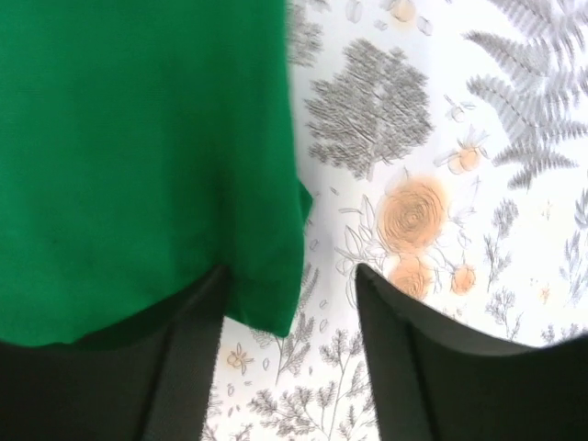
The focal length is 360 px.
> depth of the spot at 175,295
A. 0.106 m
B. 0.196 m
A
> How far off is the spot at 112,242 from the spot at 381,54?
A. 0.083 m
B. 0.138 m
B
> Report the depth value at the spot at 112,242.
A. 0.138 m
B. 0.241 m
A
> If you measured straight from the spot at 80,234 to the spot at 448,40 with a ruler, what would you get?
A. 0.178 m
B. 0.126 m
A
> Give the 3D distance separating the spot at 470,82 and the spot at 34,169.
A. 0.052 m
B. 0.099 m
C. 0.190 m
C
> Hey, which is nearer the camera, the spot at 470,82 or the spot at 80,234?
A. the spot at 470,82
B. the spot at 80,234
B
> what depth is the spot at 34,169 at
A. 0.269 m
B. 0.123 m
B
> Depth of the spot at 381,54 from the viewer?
A. 0.095 m
B. 0.159 m
B
